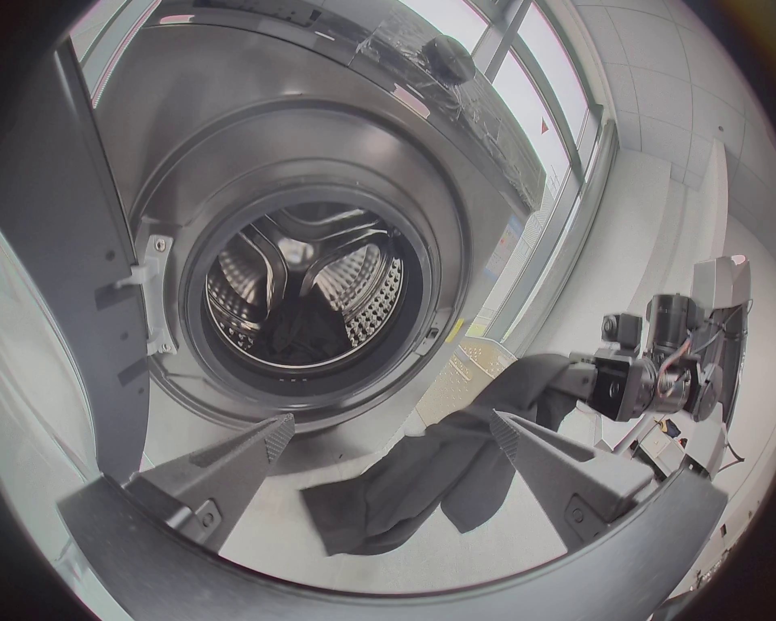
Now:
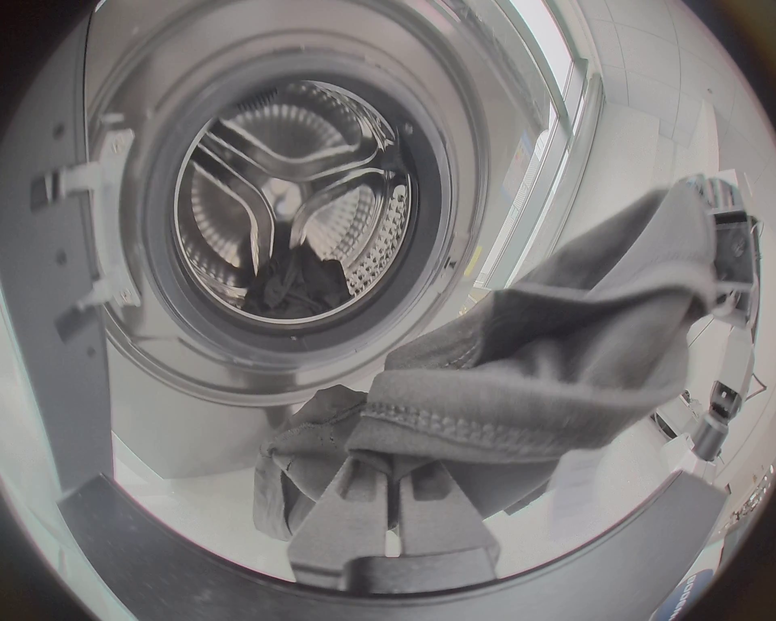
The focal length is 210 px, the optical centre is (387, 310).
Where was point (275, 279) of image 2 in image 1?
[283, 326]
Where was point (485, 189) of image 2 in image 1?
[467, 272]
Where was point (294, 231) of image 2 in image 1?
[305, 281]
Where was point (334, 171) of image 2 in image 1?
[345, 232]
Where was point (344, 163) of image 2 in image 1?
[354, 225]
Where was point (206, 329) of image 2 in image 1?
[227, 375]
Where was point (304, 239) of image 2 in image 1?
[314, 285]
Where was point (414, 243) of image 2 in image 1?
[402, 312]
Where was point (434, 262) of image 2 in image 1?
[416, 333]
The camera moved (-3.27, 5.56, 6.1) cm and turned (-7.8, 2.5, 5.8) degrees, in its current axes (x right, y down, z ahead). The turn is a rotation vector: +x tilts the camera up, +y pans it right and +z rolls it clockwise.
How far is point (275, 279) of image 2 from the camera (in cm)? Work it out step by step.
In image 1: (283, 326)
Lens distortion: too large to triangulate
Depth by eye ~ 34.4 cm
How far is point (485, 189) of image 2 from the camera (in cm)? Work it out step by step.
In image 1: (467, 272)
Lens distortion: too large to triangulate
Depth by eye ~ 25.9 cm
